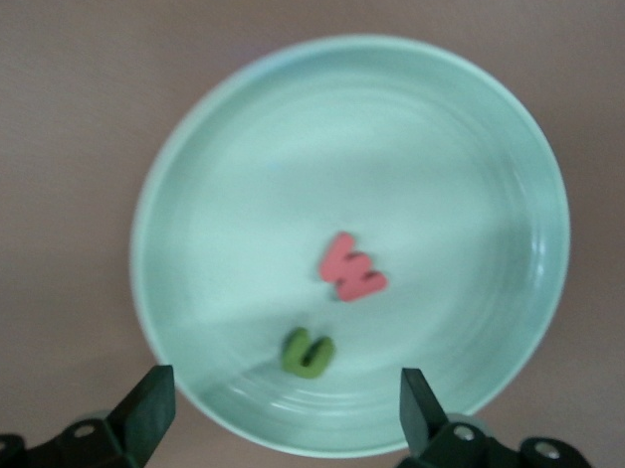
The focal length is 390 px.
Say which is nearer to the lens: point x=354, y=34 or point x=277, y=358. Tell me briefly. Point x=354, y=34, I think.
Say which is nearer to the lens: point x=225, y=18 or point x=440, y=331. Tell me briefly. Point x=225, y=18, I think.
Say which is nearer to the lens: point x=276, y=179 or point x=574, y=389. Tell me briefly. Point x=276, y=179, I think.
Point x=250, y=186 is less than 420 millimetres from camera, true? yes
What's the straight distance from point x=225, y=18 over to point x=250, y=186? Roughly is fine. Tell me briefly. Best guess: 72 millimetres.
